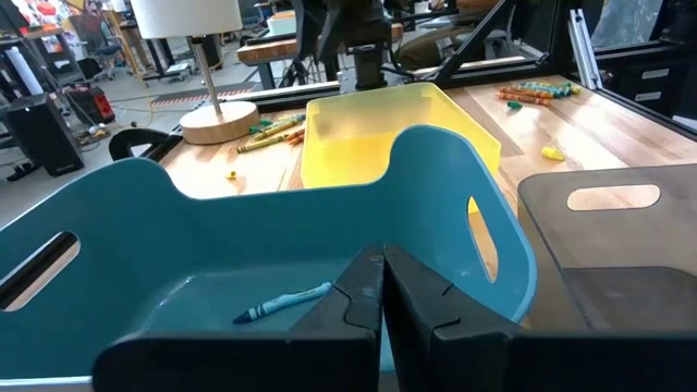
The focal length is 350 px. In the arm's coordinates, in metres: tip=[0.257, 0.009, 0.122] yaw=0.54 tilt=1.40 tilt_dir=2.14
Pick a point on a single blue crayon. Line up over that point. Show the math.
Single blue crayon: at (281, 302)
Where the gripper would land: below the image
Error right in the image: about -0.086 m
Error up in the image: about 0.118 m
Image right, in the arm's axes = (cos(yaw), sin(yaw)) = (cos(0.54), sin(0.54)) = (0.858, 0.514)
Image up, in the arm's axes = (-sin(yaw), cos(yaw)) = (-0.514, 0.858)
Move = error right * image right + error up * image up = -0.086 * (0.858, 0.514) + 0.118 * (-0.514, 0.858) = (-0.134, 0.057) m
Goal = tip + move = (0.257, 0.009) + (-0.134, 0.057) = (0.123, 0.066) m
Length of the move = sqrt((-0.134)^2 + 0.057^2) = 0.146 m
Lined up before the move (within 0.02 m)? 0.146 >= 0.02, so no
